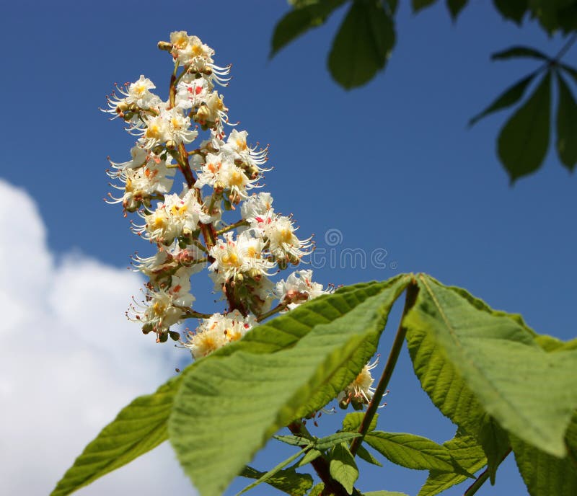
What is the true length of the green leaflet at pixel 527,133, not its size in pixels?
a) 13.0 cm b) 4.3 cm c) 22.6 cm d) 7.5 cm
a)
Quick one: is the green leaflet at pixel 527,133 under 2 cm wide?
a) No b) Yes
a)
